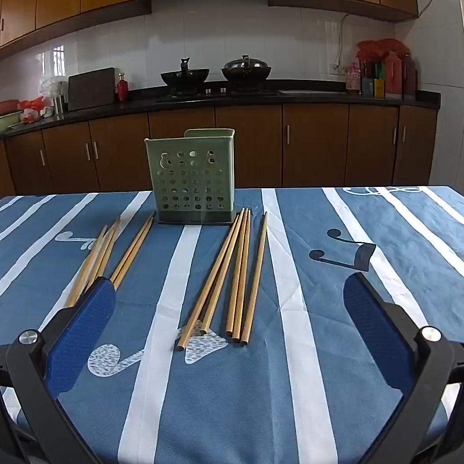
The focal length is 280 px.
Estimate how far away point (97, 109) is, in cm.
156.6
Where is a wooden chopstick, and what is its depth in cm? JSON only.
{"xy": [184, 338], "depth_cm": 23.0}
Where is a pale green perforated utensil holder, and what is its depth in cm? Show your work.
Location: (192, 169)
Edges: (150, 176), (233, 176)
Span in pixels = 233 - 150 = 83 px
True span ≈ 12.8 cm
Distance = focal length * true span / span in pixels = 280 * 12.8 / 83 = 43.2 cm
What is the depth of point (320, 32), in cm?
175.4
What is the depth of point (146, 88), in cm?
188.9
